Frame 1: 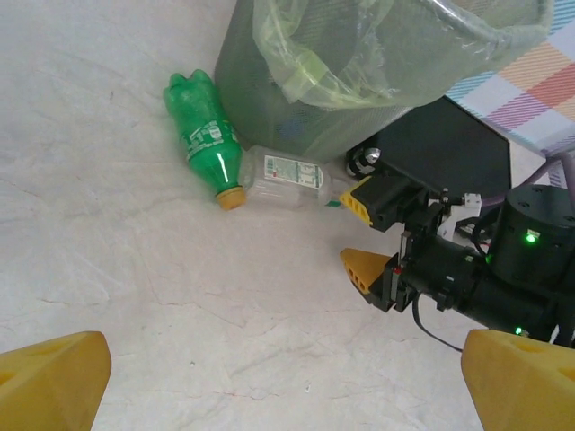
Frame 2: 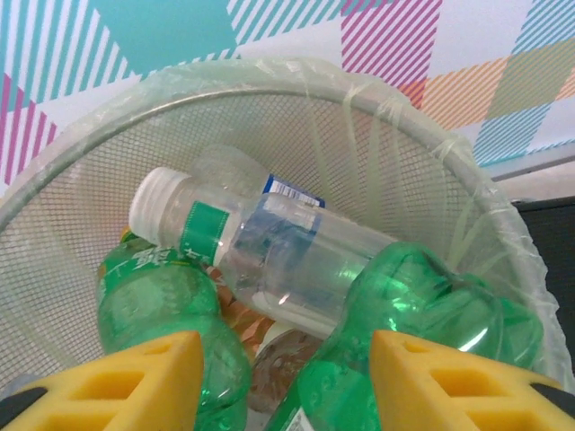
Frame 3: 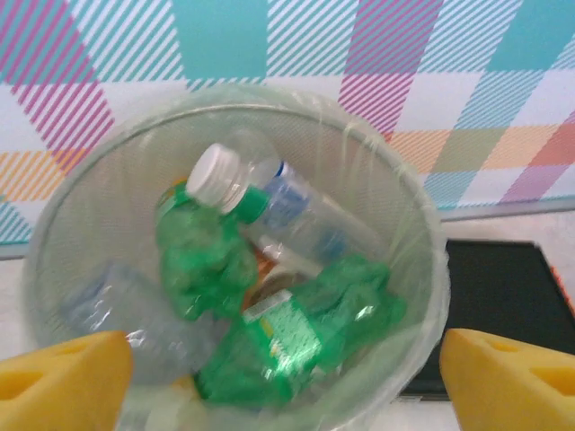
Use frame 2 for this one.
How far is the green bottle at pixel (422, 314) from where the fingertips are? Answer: Roughly 49 mm.
